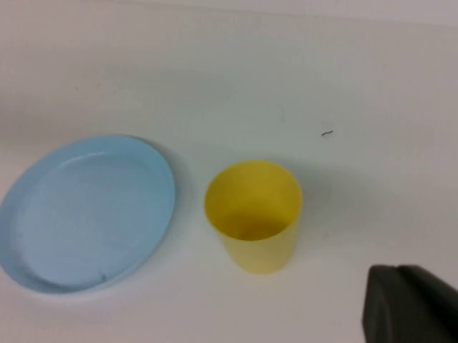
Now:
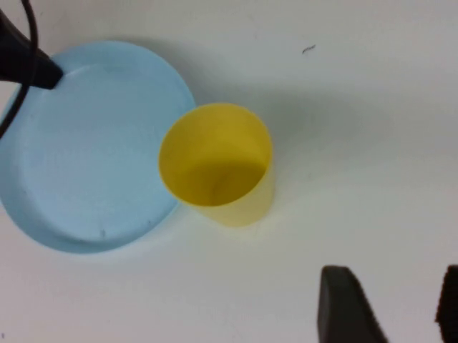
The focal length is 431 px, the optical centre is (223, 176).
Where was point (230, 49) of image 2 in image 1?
[261, 126]
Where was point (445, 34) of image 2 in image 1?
[444, 133]
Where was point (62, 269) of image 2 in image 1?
[92, 298]
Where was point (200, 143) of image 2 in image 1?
[237, 193]
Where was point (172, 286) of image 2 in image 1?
[194, 322]
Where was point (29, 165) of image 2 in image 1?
[74, 203]
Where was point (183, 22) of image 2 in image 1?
[223, 102]
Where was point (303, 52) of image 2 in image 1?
[322, 135]
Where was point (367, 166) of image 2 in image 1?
[377, 233]
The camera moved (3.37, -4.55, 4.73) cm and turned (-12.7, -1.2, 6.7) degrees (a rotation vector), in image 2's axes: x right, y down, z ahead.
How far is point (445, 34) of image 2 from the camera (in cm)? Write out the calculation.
Match in image 1: (444, 133)
Lens distortion: small
Corrected for the turn = (444, 133) rotated by (12.7, 1.2, -6.7) degrees = (456, 3)
Parallax in y = 3 - 34 = -31 px
Pixels from centre = 3 - 176 = -173 px
Depth = (focal length * move down - pixels from centre * move ahead) / parallax = (431 * (-4.55) - (-173) * 4.73) / (-31) = (-1961.05 - (-818.29)) / (-31) = -1142.76 / (-31) = 36.9 cm
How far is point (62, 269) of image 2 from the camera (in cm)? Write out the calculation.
Match in image 1: (92, 298)
Lens distortion: small
Corrected for the turn = (92, 298) rotated by (12.7, 1.2, -6.7) degrees = (116, 212)
Parallax in y = 212 - 269 = -57 px
Pixels from centre = 212 - 176 = 36 px
Depth = (focal length * move down - pixels from centre * move ahead) / parallax = (431 * (-4.55) - 36 * 4.73) / (-57) = (-1961.05 - 170.28) / (-57) = -2131.33 / (-57) = 37.4 cm
